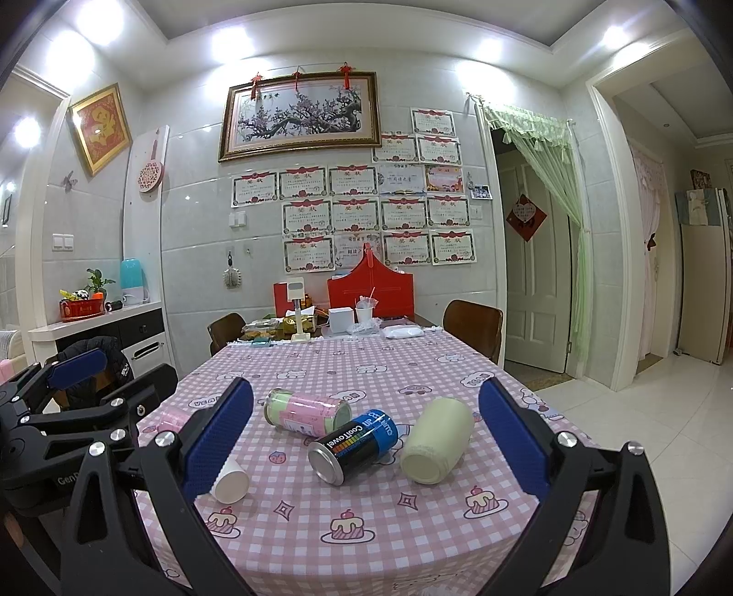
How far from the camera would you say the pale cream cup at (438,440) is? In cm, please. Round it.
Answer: 29 centimetres
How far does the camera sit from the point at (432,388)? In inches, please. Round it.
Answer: 22 inches
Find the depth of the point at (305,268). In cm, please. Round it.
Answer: 150 centimetres
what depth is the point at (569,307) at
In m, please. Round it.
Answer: 1.84 metres
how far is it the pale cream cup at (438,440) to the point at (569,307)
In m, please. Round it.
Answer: 2.21 metres
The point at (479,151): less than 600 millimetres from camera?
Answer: no
